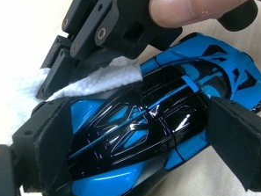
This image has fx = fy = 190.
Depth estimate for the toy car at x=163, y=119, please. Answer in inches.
3.9 inches

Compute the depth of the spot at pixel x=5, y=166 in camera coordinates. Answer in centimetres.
4.8 centimetres

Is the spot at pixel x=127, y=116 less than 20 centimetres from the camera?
yes

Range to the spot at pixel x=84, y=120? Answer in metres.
0.101 metres

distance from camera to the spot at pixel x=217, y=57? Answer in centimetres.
13.0 centimetres

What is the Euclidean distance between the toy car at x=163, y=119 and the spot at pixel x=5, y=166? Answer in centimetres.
7.1 centimetres

